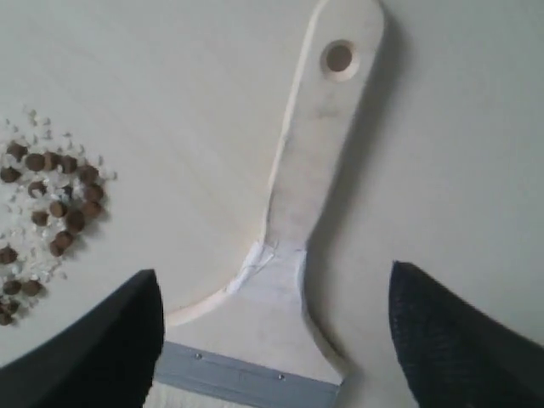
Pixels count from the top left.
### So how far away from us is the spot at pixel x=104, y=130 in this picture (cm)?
~17.4 cm

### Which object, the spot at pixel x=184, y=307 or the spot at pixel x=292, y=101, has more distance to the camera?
the spot at pixel x=184, y=307

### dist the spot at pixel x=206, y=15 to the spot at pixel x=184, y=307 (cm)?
~13.4 cm

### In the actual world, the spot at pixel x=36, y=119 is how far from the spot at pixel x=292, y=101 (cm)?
~10.7 cm

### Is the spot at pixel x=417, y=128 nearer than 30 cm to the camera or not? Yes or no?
yes

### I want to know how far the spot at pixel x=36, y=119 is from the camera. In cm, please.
~17.5 cm

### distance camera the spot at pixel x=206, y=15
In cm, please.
~15.4 cm

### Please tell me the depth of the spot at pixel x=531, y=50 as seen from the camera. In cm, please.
~14.9 cm

